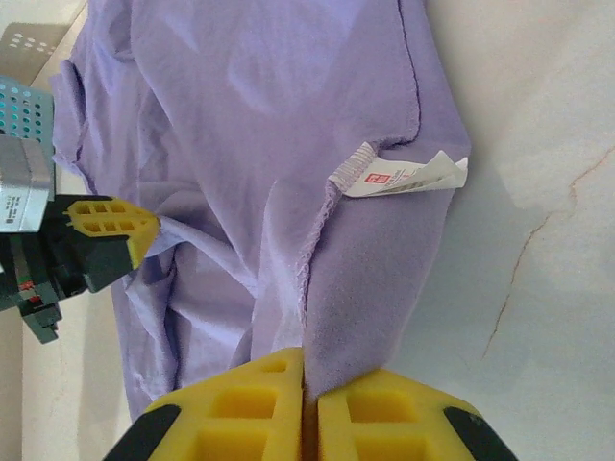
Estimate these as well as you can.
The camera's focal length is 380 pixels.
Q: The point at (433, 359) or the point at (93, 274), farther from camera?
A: point at (93, 274)
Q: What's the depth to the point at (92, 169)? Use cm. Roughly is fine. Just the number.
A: 49
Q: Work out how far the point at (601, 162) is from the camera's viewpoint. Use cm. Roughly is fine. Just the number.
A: 15
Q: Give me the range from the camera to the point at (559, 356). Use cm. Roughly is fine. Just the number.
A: 16
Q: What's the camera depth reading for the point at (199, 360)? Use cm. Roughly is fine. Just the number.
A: 32
